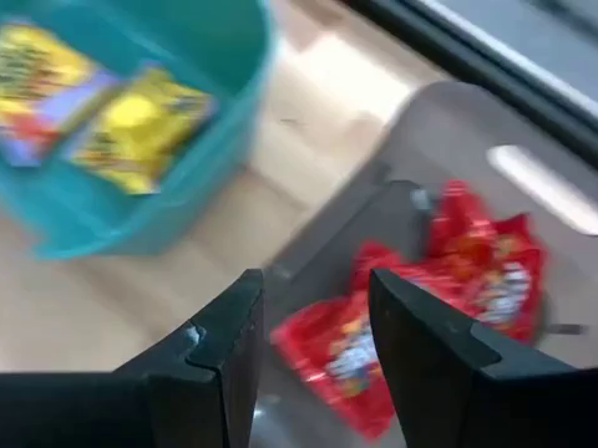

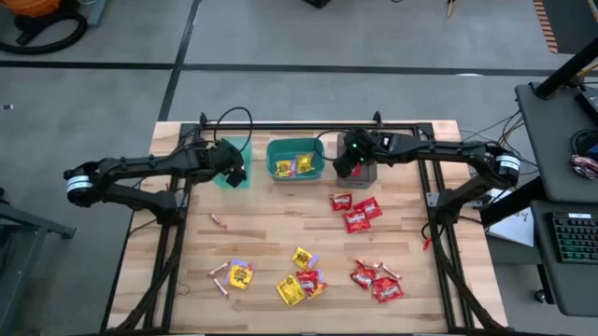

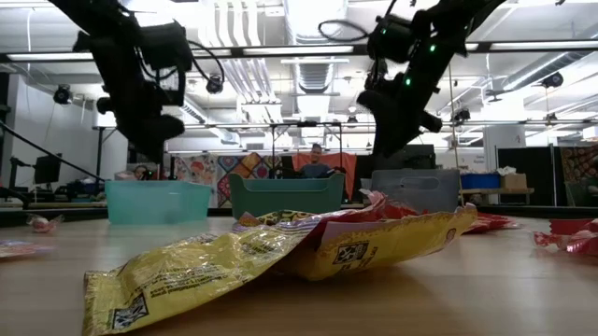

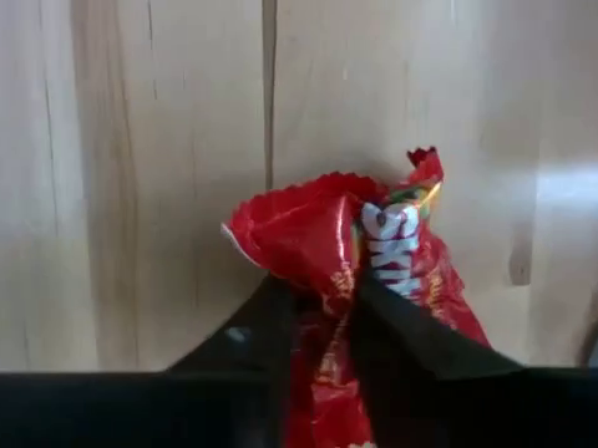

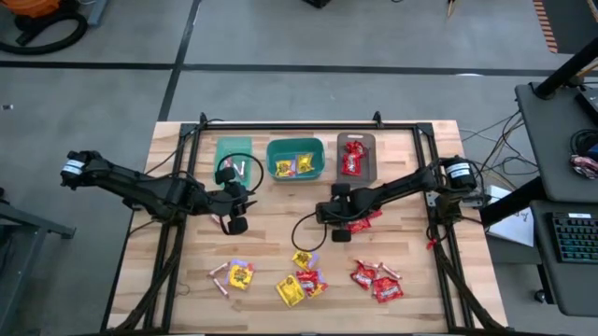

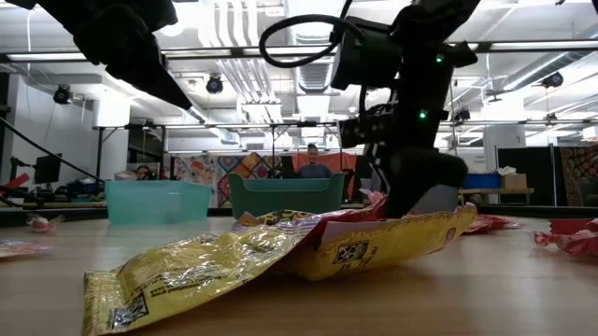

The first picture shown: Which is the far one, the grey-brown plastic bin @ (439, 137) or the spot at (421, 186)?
the spot at (421, 186)
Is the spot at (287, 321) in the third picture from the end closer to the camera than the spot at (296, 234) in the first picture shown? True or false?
true
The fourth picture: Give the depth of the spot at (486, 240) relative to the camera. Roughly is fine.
13 centimeters
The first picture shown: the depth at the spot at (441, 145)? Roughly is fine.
19 centimeters
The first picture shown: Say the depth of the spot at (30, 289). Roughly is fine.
22 centimeters
